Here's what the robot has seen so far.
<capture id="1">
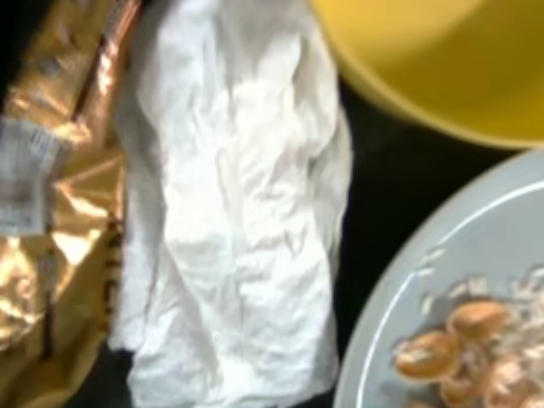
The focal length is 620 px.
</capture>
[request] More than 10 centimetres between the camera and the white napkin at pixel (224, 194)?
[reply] yes
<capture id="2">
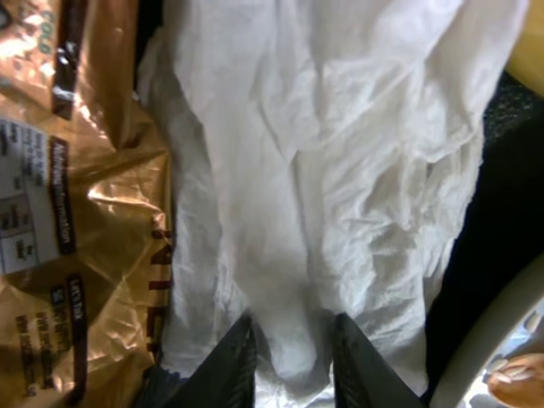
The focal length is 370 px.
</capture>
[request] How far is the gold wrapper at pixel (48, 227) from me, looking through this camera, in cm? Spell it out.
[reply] seven centimetres
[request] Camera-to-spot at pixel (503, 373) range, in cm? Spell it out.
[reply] ten centimetres
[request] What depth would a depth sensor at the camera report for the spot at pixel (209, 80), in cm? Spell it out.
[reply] seven centimetres
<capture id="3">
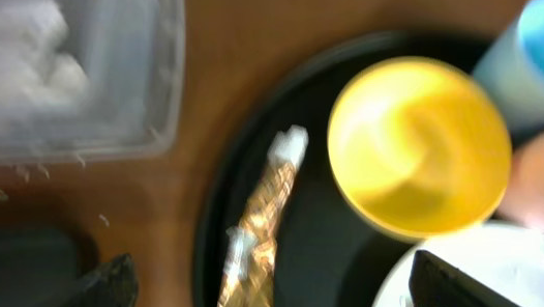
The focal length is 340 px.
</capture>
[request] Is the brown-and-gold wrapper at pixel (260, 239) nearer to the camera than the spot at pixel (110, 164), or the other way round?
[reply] the brown-and-gold wrapper at pixel (260, 239)
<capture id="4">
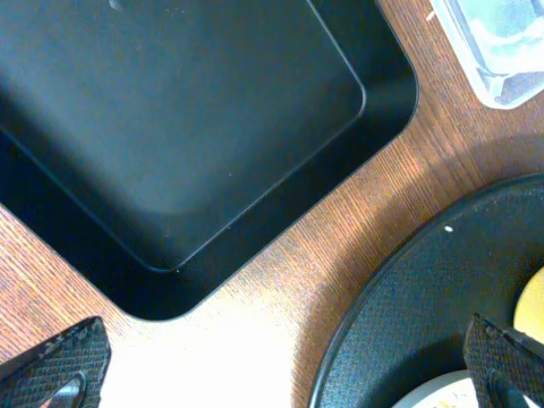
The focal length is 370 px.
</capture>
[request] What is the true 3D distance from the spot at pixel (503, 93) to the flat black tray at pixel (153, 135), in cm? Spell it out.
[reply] twenty-three centimetres
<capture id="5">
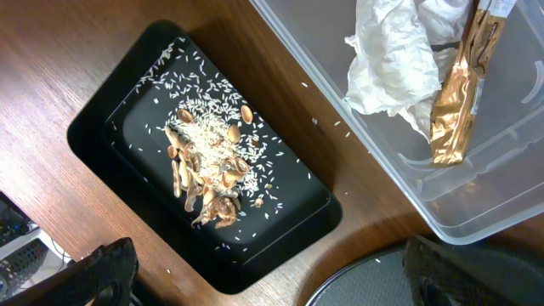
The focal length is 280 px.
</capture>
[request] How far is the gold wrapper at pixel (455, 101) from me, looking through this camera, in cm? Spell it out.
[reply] twenty-four centimetres
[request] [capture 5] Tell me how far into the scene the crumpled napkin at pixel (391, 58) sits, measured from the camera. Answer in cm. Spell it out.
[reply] twenty-three centimetres
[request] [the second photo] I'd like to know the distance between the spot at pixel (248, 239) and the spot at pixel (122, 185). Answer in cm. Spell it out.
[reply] three centimetres
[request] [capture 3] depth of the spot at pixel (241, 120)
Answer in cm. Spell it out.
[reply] twenty-nine centimetres
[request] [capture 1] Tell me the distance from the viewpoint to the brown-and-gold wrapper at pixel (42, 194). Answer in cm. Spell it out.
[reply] sixteen centimetres
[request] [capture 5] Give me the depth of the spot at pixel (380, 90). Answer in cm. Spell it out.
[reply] twenty-four centimetres
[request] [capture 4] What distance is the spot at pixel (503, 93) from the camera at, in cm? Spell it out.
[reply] twenty-four centimetres
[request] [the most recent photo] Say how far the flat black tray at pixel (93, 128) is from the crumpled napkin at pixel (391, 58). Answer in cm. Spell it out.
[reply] thirty-three centimetres
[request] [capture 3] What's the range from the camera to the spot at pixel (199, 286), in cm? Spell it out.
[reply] twenty-four centimetres
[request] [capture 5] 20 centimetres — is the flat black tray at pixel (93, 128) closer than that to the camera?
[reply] no
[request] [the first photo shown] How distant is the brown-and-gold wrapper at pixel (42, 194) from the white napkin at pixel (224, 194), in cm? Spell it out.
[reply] five centimetres
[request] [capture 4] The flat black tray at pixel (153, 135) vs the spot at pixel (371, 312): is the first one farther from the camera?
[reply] no
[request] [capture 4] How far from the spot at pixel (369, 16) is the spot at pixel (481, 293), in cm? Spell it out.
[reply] twenty-two centimetres
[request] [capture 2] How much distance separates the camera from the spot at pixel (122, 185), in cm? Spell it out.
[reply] seven centimetres
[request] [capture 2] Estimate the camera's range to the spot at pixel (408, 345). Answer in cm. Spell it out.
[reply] nine centimetres
